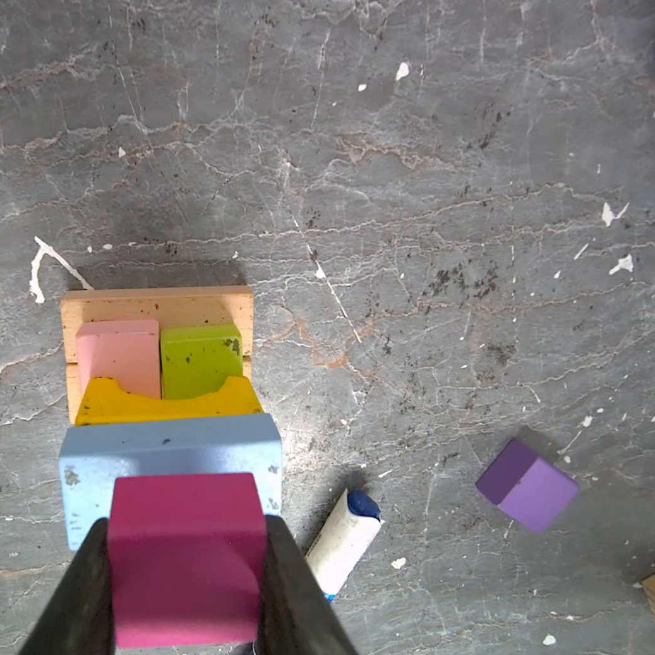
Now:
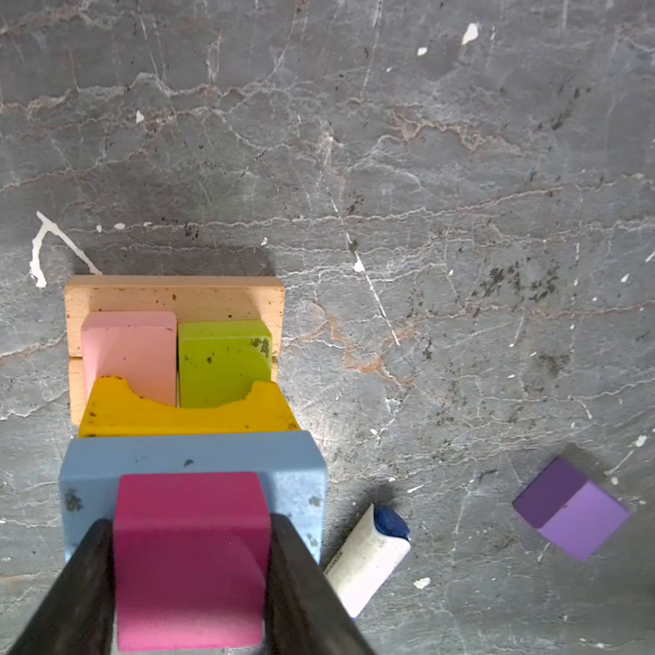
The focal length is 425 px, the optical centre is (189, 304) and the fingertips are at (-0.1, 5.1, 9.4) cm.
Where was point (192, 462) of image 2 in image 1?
[169, 441]
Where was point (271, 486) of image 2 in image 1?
[236, 458]
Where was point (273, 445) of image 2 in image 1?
[239, 425]
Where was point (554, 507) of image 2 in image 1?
[509, 484]
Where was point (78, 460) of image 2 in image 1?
[73, 444]
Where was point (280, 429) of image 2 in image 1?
[246, 412]
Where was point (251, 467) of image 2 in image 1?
[219, 443]
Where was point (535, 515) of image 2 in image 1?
[494, 493]
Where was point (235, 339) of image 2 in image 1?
[210, 340]
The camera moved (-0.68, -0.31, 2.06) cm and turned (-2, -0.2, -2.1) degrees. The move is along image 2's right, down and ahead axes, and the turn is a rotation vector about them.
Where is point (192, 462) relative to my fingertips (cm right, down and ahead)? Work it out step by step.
Same point in image 1: (169, 441)
Lens distortion: small
With the camera's turn undone = (169, 441) rotated by (2, 0.2, 2.1) degrees = (166, 424)
Parallax in y = 424 - 462 = -38 px
Pixels from centre = 424 - 304 = 120 px
Depth = (focal length * move down - pixels from centre * move ahead) / parallax = (425 * (-0.31) - 120 * 2.06) / (-38) = (-131.75 - 247.2) / (-38) = -378.95 / (-38) = 10.0 cm
Right of the camera: about 0.1 cm
Down from the camera: about 3.5 cm
Offset = (right, down, depth) - fingertips = (0.1, 3.5, 10.0) - (-0.1, 5.1, 9.4) = (0.2, -1.6, 0.6) cm
Between the fingers? maybe
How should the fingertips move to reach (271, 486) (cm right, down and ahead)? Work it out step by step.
Same point in image 1: (236, 458)
Lens distortion: small
With the camera's turn undone = (236, 458) rotated by (2, 0.2, 2.1) degrees = (232, 443)
Parallax in y = 443 - 486 = -43 px
Pixels from centre = 443 - 304 = 139 px
Depth = (focal length * move down - pixels from centre * move ahead) / parallax = (425 * (-0.31) - 139 * 2.06) / (-43) = (-131.75 - 286.34) / (-43) = -418.09 / (-43) = 9.7 cm
Right of the camera: about 1.9 cm
Down from the camera: about 3.9 cm
Offset = (right, down, depth) - fingertips = (1.9, 3.9, 9.7) - (-0.1, 5.1, 9.4) = (2.0, -1.2, 0.3) cm
Between the fingers? maybe
